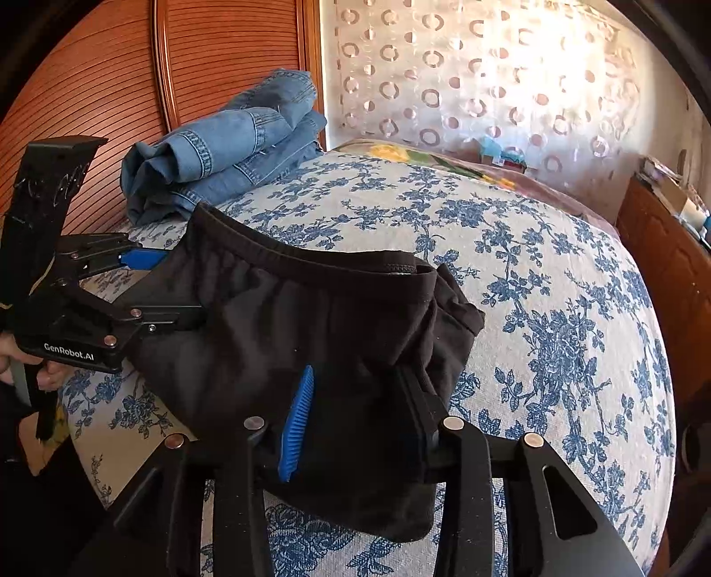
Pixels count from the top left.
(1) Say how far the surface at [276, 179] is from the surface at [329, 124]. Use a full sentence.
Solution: The Euclidean distance from the surface at [276, 179] to the surface at [329, 124] measures 2185 millimeters.
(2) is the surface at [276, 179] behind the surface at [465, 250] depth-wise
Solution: yes
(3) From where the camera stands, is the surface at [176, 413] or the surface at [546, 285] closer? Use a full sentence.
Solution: Between the surface at [176, 413] and the surface at [546, 285], the one closer to the camera is the surface at [176, 413].
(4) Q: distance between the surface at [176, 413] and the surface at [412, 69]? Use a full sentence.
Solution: Taking depth into account, the surface at [176, 413] and the surface at [412, 69] are 2219 millimeters apart.
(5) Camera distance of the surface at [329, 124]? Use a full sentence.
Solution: The distance between the lens and the surface at [329, 124] is 2014 millimeters.
